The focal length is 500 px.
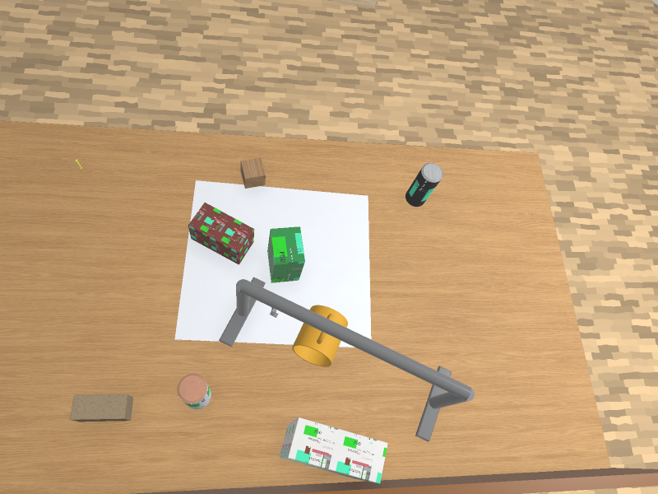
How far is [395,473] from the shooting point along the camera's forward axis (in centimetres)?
102.8

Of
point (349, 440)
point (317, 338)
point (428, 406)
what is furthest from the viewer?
point (428, 406)

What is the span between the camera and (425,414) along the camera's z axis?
1072 mm

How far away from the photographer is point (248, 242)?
112.0 cm

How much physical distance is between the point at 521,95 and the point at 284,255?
1875 mm

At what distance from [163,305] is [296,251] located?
0.317 meters

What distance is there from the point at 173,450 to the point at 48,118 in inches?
61.20

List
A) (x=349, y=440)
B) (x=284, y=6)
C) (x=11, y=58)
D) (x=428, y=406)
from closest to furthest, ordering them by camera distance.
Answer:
(x=349, y=440) < (x=428, y=406) < (x=11, y=58) < (x=284, y=6)

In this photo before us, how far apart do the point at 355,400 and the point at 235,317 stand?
0.315m

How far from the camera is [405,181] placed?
1.306 m

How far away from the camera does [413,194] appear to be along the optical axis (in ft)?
4.060

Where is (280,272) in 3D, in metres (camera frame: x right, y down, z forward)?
(-0.106, 0.054, 1.079)

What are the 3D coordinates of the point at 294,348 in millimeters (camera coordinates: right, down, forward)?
(-70, 205, 1004)

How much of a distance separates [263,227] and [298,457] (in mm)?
550

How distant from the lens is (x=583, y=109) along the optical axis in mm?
2443

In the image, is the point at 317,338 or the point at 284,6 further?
the point at 284,6

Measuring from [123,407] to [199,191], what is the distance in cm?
51.4

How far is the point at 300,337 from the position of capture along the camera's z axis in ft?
3.219

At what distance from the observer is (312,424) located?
842mm

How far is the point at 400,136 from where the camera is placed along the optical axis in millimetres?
2202

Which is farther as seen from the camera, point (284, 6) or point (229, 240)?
point (284, 6)

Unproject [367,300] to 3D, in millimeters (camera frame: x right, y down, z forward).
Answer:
(89, 124, 1163)

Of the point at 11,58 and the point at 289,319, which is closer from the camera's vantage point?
the point at 289,319
